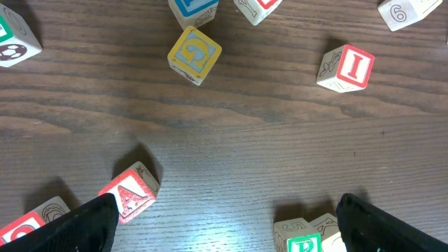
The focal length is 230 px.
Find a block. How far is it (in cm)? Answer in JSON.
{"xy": [194, 52], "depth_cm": 16.6}
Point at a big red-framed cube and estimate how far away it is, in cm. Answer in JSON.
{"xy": [30, 221], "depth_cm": 15.1}
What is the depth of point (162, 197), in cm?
19.5
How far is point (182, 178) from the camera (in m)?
0.197
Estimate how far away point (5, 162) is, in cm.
17.4
